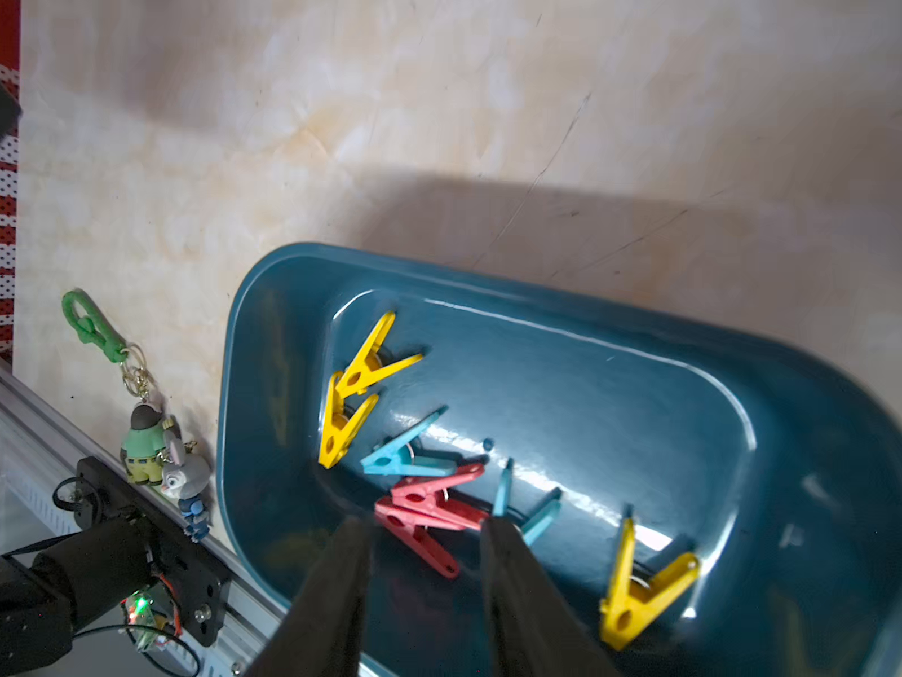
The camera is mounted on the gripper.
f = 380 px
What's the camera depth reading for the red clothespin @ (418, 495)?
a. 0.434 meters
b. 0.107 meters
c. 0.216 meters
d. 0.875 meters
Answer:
c
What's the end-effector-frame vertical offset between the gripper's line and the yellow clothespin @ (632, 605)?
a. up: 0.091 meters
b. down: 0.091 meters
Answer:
b
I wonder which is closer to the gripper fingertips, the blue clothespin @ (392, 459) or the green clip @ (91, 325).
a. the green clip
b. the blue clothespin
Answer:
b
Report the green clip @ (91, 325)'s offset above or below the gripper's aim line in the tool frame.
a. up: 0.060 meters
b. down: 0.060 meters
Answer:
b
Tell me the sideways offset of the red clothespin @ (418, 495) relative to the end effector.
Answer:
left: 0.001 meters
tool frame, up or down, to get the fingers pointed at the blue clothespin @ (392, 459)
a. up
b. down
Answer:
b
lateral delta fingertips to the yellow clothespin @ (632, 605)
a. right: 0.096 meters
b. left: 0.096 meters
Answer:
a
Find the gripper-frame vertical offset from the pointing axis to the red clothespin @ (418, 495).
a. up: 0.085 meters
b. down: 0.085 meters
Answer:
b
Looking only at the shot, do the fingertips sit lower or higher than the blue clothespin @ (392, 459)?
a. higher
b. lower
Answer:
b
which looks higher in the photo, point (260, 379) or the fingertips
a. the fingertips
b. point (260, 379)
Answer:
b
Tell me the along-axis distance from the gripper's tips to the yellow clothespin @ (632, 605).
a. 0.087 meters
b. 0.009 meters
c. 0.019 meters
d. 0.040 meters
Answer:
d
